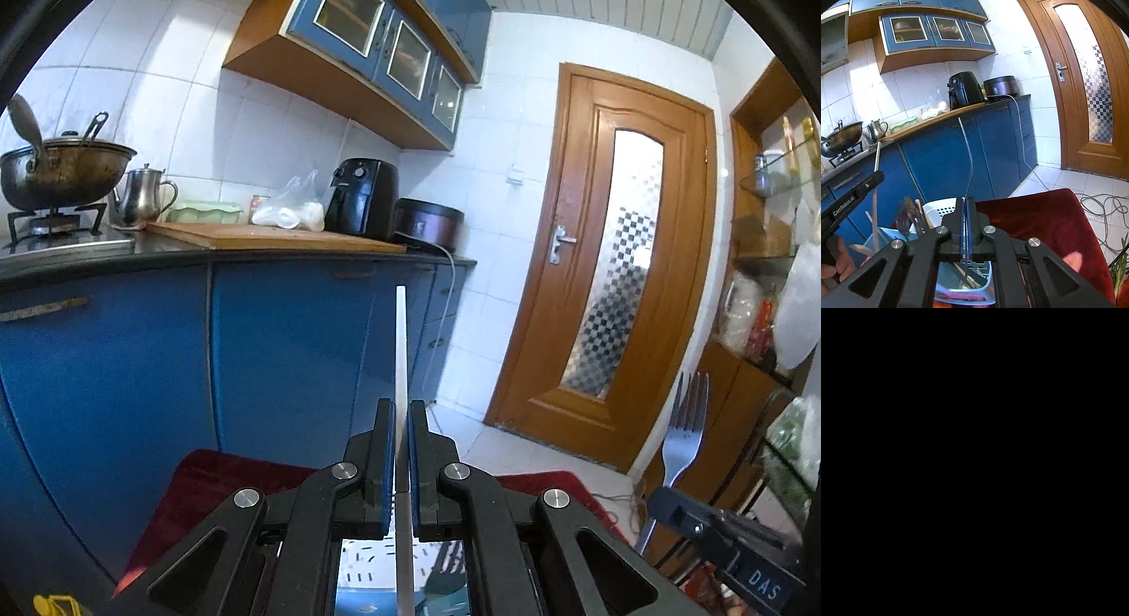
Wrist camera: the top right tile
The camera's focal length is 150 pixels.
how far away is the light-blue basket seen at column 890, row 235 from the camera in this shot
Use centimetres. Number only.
18.6

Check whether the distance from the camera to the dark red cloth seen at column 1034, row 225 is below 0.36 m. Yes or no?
Yes

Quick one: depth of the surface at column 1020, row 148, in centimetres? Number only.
124.3

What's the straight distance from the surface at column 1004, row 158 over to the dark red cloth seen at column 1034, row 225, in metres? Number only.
0.835

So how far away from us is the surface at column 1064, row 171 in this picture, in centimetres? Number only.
130.0

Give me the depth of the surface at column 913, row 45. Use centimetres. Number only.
70.8

